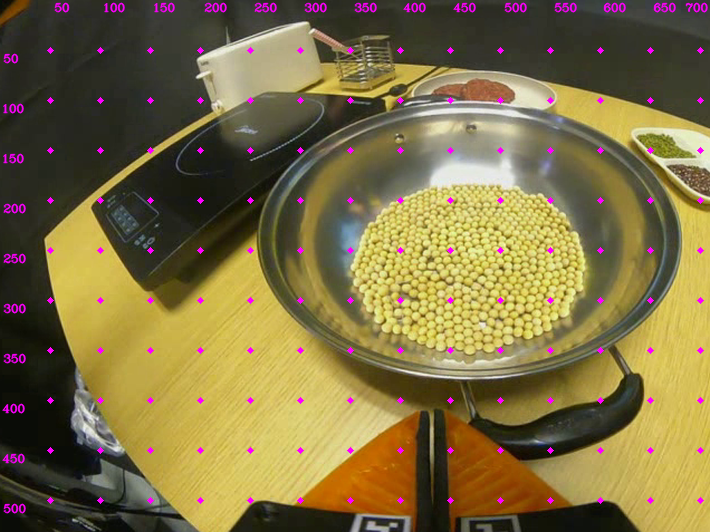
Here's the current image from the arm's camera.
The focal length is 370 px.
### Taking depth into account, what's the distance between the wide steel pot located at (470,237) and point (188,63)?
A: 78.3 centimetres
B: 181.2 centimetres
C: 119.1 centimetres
C: 119.1 centimetres

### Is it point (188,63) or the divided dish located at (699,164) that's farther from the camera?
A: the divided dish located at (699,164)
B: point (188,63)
B: point (188,63)

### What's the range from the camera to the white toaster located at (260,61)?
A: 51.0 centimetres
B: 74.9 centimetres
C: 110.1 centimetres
A: 51.0 centimetres

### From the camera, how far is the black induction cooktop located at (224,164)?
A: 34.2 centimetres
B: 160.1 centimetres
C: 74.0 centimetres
A: 34.2 centimetres

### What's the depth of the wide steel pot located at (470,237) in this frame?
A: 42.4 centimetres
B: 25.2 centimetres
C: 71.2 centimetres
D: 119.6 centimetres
B: 25.2 centimetres

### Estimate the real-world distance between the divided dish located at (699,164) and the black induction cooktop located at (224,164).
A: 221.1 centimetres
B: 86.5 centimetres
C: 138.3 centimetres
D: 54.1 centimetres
D: 54.1 centimetres

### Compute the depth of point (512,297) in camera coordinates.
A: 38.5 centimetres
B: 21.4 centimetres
B: 21.4 centimetres

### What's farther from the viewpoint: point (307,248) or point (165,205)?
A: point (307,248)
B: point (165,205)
B: point (165,205)

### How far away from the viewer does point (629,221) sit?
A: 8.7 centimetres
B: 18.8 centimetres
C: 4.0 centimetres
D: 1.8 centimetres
B: 18.8 centimetres

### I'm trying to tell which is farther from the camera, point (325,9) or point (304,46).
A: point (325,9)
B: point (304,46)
A: point (325,9)

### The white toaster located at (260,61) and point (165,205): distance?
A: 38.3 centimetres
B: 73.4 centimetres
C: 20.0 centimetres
A: 38.3 centimetres

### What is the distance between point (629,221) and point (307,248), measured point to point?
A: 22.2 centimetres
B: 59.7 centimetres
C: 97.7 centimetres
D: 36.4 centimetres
A: 22.2 centimetres

